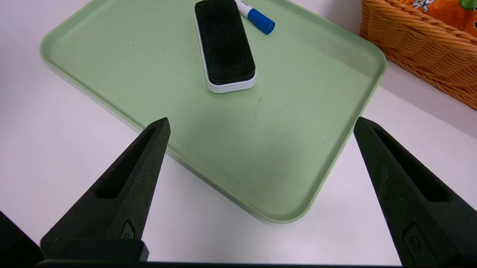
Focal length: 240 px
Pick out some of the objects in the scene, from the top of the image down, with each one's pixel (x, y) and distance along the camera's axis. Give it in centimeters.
- blue marker: [264, 24]; 32.1 cm
- orange wicker basket: [443, 56]; 26.1 cm
- green tray: [271, 146]; 27.2 cm

